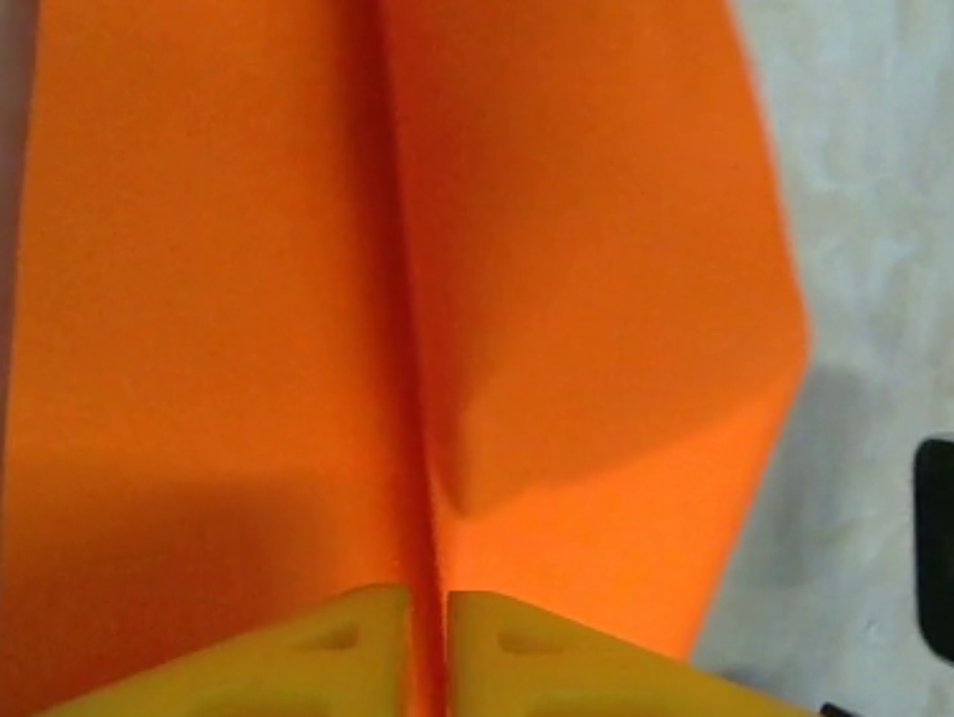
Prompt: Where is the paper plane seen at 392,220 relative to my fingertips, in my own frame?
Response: Left 0.4 centimeters / up 3.3 centimeters / forward 2.3 centimeters

